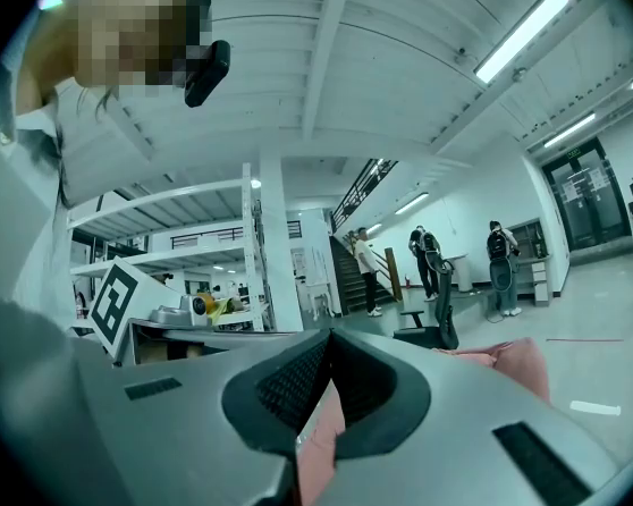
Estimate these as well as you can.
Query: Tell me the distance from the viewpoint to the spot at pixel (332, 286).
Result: About 3.69 m.
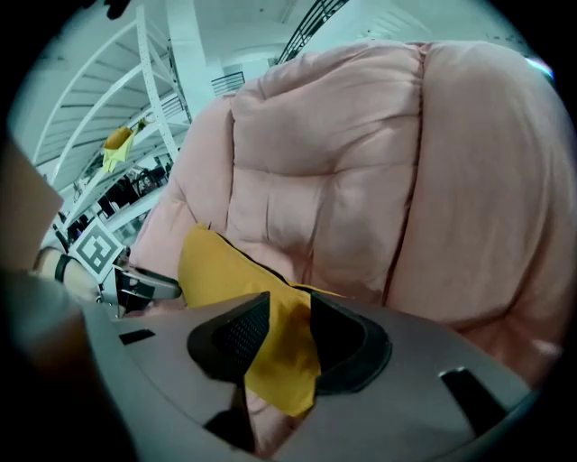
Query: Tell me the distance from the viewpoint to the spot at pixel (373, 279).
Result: About 0.13 m.
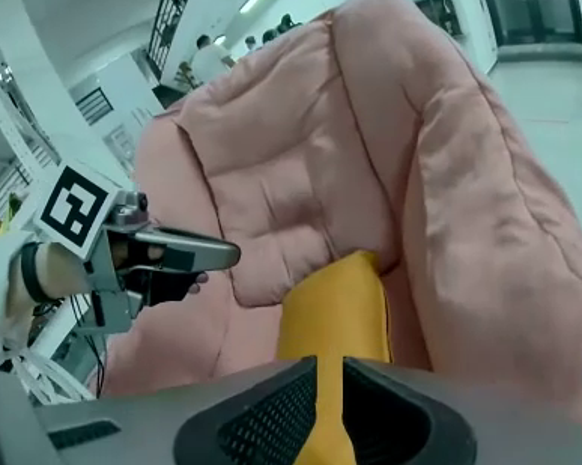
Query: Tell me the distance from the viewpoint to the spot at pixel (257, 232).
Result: About 0.47 m.
